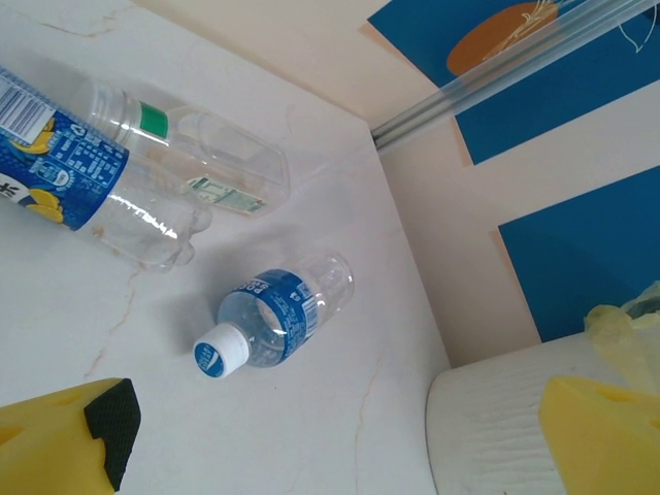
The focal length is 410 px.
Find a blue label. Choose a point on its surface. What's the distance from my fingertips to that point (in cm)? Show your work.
Where the fingertips would meet: pixel (337, 397), depth ~ 9.4 cm
Blue label: pixel (281, 289), depth ~ 29.1 cm
Forward = object depth - fingertip depth = 29.1 - 9.4 = 19.7 cm
Right of the fingertips ~ -3.7 cm
Down from the fingertips ~ -0.4 cm
Distance = sqrt(forward**2 + right**2 + down**2) = sqrt(19.7**2 + (-3.7)**2 + (-0.4)**2) = 20.0 cm
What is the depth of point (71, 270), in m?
0.240
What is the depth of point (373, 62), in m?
0.560
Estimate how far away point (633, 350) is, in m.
0.395
